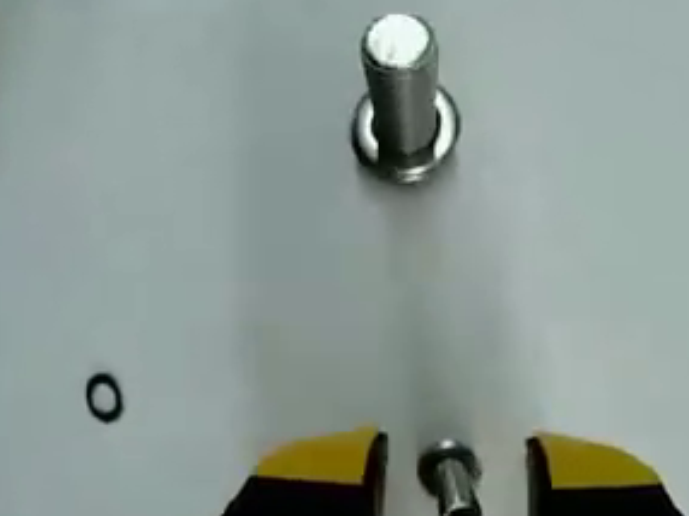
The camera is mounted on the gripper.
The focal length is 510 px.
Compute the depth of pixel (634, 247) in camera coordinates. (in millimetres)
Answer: 160 millimetres
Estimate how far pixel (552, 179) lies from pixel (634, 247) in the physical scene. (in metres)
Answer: 0.04 metres
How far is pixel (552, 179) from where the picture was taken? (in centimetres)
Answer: 17 centimetres
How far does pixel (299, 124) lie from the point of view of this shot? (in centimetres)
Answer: 19 centimetres
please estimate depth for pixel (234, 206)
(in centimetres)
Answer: 19 centimetres
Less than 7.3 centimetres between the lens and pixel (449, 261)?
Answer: no
